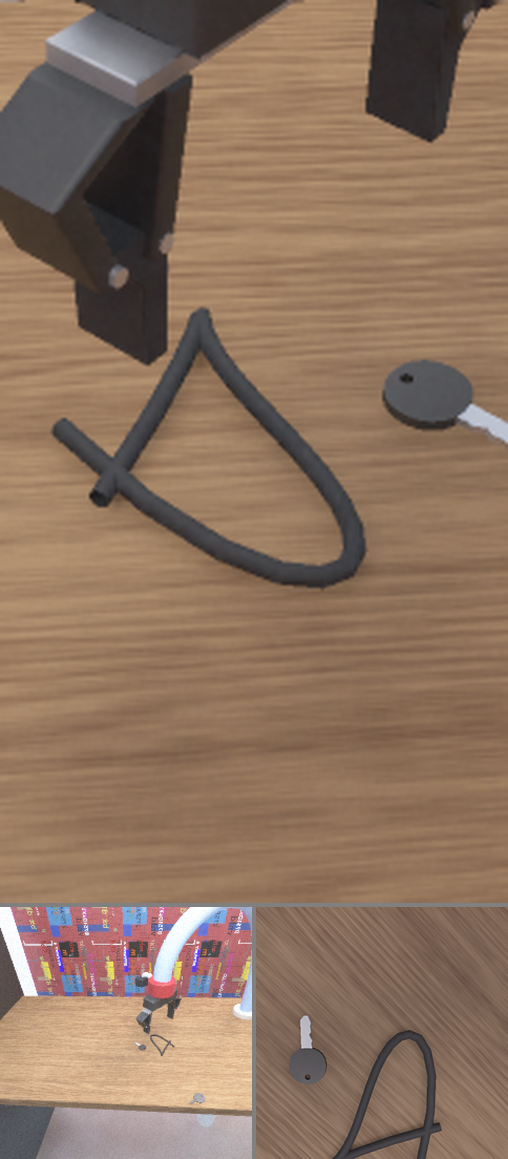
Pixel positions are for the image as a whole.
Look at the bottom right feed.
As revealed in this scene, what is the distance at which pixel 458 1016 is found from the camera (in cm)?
19.7

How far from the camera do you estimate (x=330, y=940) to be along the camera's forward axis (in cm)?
18.9

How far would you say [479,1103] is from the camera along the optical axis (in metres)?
0.204

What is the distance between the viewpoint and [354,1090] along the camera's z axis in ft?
0.662

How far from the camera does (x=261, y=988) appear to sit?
193 millimetres

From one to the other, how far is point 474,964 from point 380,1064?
9.1 centimetres

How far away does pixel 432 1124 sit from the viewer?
20.3 cm

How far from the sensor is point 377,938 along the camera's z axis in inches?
7.46

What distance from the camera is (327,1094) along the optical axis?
0.202 m

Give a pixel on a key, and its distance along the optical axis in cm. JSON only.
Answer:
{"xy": [307, 1057], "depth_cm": 19.5}

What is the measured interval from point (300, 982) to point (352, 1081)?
7.5 centimetres

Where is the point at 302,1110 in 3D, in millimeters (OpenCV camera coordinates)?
(-56, 54, 203)

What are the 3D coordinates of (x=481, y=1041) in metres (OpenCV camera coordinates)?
(0.068, 0.006, 0.199)
